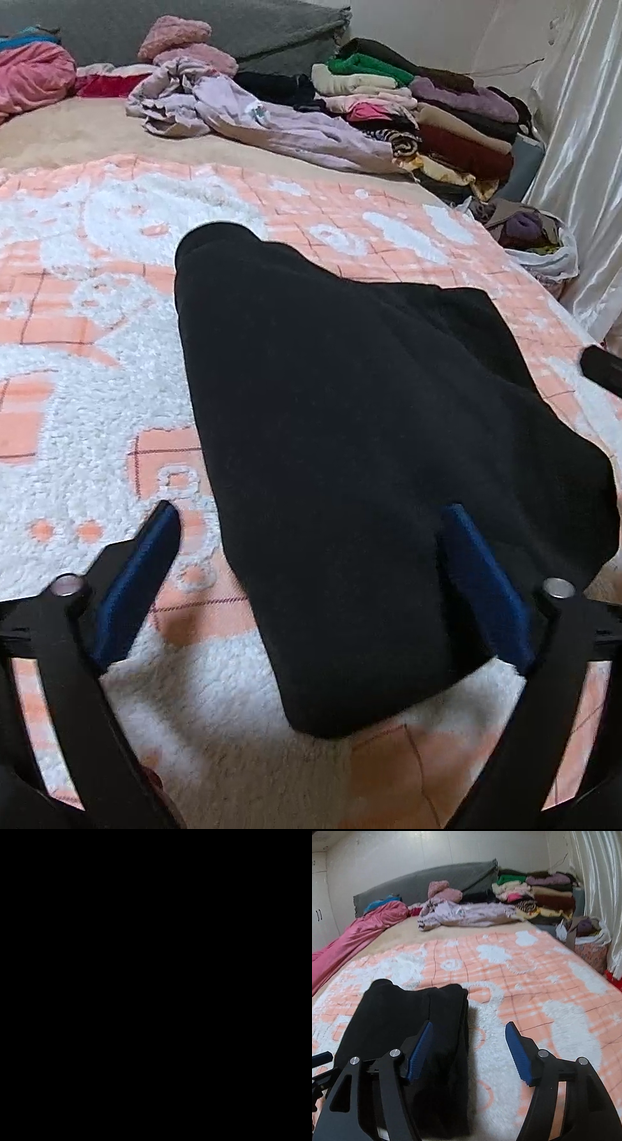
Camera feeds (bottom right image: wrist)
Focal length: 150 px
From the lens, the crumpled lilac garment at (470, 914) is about 75 centimetres away.
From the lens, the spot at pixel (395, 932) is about 91 centimetres away.
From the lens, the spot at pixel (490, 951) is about 43 centimetres away.
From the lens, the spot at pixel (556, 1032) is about 18 centimetres away.
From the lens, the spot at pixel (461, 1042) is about 16 centimetres away.
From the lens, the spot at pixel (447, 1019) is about 18 centimetres away.
